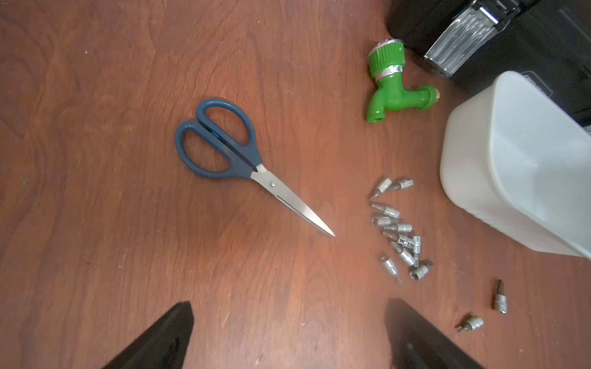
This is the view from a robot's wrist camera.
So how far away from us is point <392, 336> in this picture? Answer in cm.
~8.9 centimeters

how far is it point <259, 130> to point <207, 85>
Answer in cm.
~6.0 centimeters

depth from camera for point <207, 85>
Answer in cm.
~19.1 centimeters

